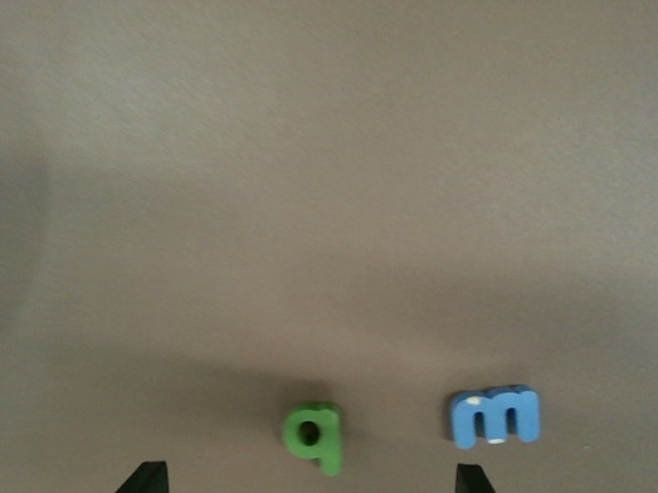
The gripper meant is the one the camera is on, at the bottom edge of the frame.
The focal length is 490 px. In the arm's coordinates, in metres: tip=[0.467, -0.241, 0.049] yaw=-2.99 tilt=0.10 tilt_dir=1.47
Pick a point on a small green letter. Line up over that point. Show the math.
Small green letter: at (316, 434)
Spot straight below the gripper: (321, 430)
Gap right in the image: about -0.003 m
Gap up in the image: about -0.006 m
Image right, in the arm's axes = (cos(yaw), sin(yaw)) = (cos(-2.99), sin(-2.99)) = (-0.989, -0.151)
Image up, in the arm's axes = (-sin(yaw), cos(yaw)) = (0.151, -0.989)
Move = gap right * image right + gap up * image up = -0.003 * (-0.989, -0.151) + (-0.006) * (0.151, -0.989) = (0.002, 0.006) m
Goal = tip + move = (0.467, -0.241) + (0.002, 0.006) = (0.469, -0.235) m
Length of the move = sqrt(0.002^2 + 0.006^2) = 0.006 m
Lined up before the move (within 0.02 m)? 0.006 < 0.02, so yes
